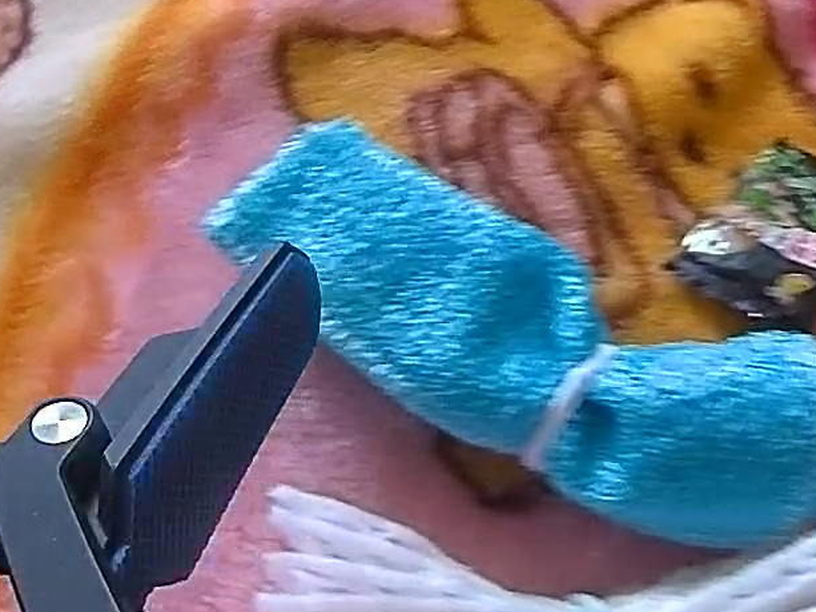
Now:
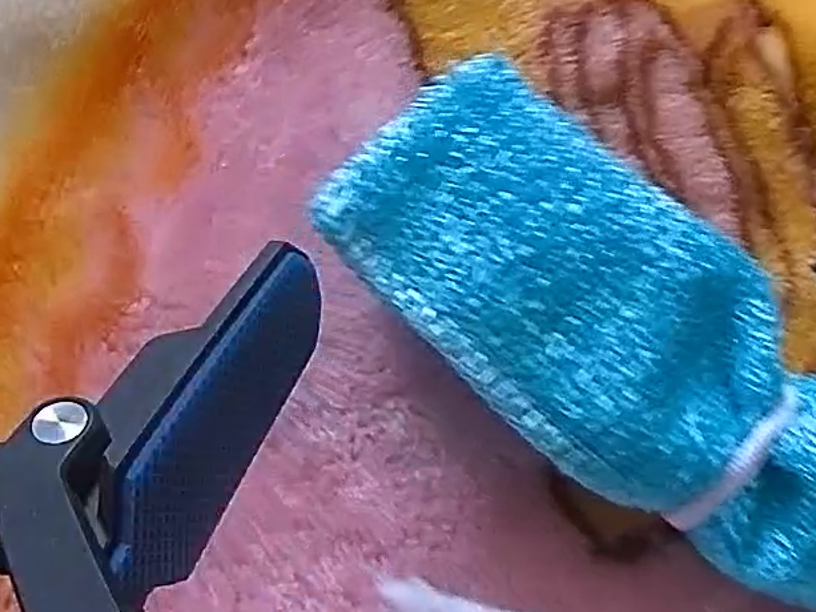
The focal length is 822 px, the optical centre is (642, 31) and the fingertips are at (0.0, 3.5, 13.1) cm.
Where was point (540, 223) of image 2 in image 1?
[374, 226]
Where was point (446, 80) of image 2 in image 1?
[301, 137]
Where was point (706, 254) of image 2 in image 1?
[517, 243]
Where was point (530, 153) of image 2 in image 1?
[365, 180]
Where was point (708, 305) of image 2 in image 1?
[523, 281]
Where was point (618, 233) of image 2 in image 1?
[437, 230]
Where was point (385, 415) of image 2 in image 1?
[301, 402]
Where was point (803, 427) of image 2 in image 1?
[614, 369]
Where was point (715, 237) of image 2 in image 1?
[529, 233]
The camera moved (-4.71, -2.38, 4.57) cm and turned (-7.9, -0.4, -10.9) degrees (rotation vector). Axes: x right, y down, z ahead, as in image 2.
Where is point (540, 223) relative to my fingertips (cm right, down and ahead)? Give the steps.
In image 1: (374, 226)
Lens distortion: too large to triangulate
Depth by eye ~ 13.2 cm
Right of the camera = (x - centre x) * depth / focal length = (540 - 642) * 13.2 / 822 = -1.6 cm
Down from the camera = (y - centre y) * depth / focal length = (223 - 31) * 13.2 / 822 = 3.1 cm
Offset = (right, down, depth) - fingertips = (-1.6, 3.1, 13.2) - (0.0, 3.5, 13.1) = (-1.6, -0.4, 0.1) cm
Would the fingertips close on that exact spot? yes
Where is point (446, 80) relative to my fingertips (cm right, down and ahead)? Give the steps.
In image 1: (301, 137)
Lens distortion: too large to triangulate
Depth by eye ~ 13.7 cm
Right of the camera = (x - centre x) * depth / focal length = (446 - 642) * 13.7 / 822 = -3.3 cm
Down from the camera = (y - centre y) * depth / focal length = (80 - 31) * 13.7 / 822 = 0.8 cm
Offset = (right, down, depth) - fingertips = (-3.3, 0.8, 13.7) - (0.0, 3.5, 13.1) = (-3.3, -2.7, 0.6) cm
Would the fingertips close on that exact spot? no
